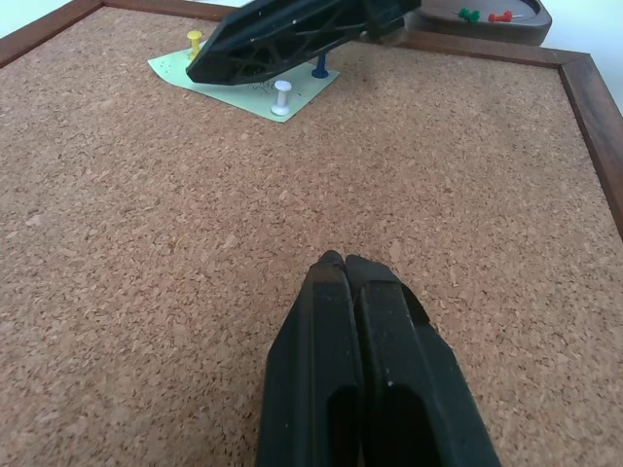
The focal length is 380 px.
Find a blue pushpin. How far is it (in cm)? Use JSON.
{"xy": [318, 72], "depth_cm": 17.8}
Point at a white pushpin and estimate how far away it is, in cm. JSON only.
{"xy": [279, 107], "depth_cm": 15.6}
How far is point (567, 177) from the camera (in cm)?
13.8
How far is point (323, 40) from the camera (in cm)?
15.4
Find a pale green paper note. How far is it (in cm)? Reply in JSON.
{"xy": [254, 97], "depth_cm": 16.4}
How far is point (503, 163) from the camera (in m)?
0.142
